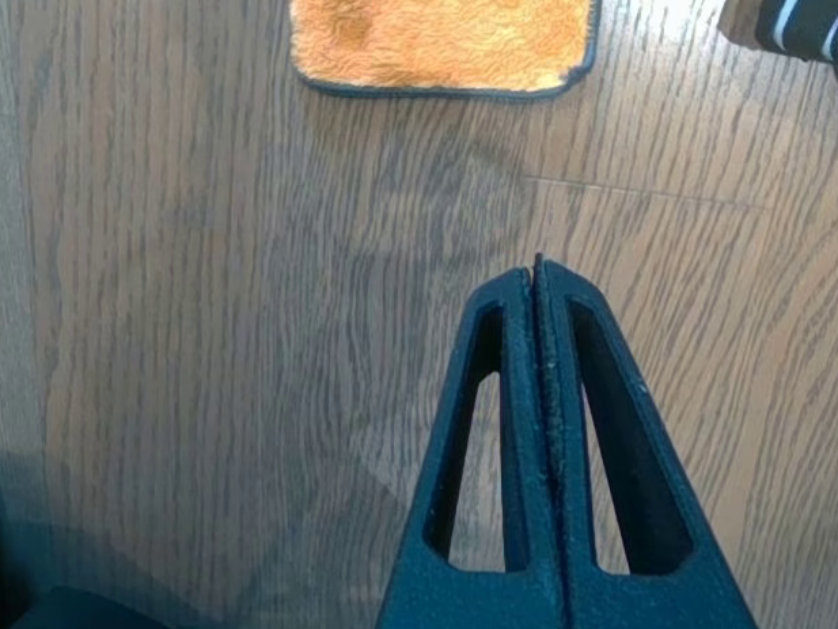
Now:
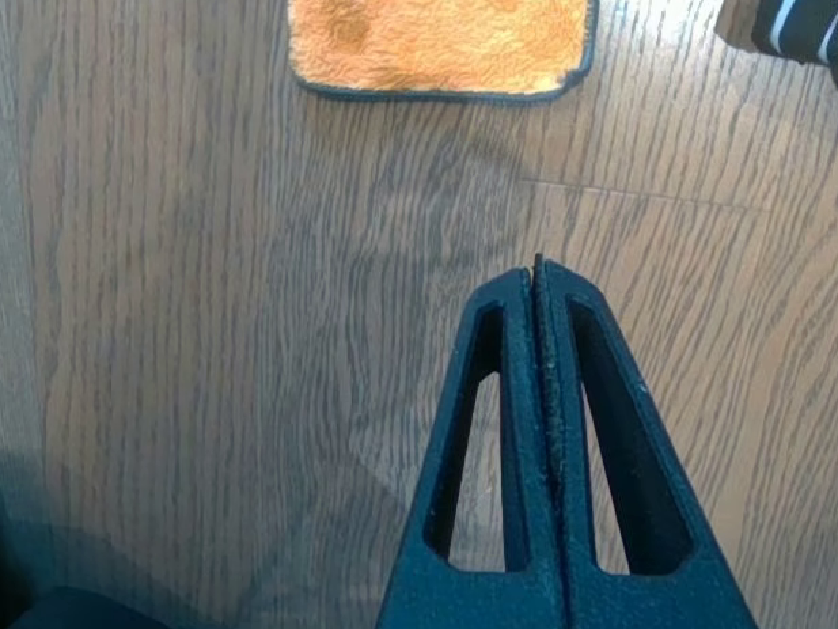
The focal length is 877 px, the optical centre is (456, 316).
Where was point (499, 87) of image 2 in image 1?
[501, 84]
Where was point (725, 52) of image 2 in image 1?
[728, 49]
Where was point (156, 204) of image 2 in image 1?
[157, 201]
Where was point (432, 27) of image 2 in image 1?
[434, 24]
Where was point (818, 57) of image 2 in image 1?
[821, 54]
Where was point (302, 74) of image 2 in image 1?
[303, 70]
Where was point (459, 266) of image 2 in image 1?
[461, 264]
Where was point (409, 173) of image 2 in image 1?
[411, 170]
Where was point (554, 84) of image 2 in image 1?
[557, 81]
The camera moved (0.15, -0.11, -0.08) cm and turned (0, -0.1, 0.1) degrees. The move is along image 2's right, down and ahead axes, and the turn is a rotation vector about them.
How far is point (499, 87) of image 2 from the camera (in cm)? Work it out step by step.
In image 1: (501, 84)
Lens distortion: small
Corrected for the turn = (501, 84) rotated by (0, 0.1, -0.1) degrees = (502, 84)
Disparity in x = 502 - 499 = 3 px, too small to triangulate
Estimated depth ~ 40.8 cm
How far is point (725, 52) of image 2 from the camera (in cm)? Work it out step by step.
In image 1: (728, 49)
Lens distortion: small
Corrected for the turn = (728, 49) rotated by (0, 0.1, -0.1) degrees = (729, 48)
Disparity in x = 729 - 725 = 4 px, too small to triangulate
Estimated depth ~ 40.7 cm
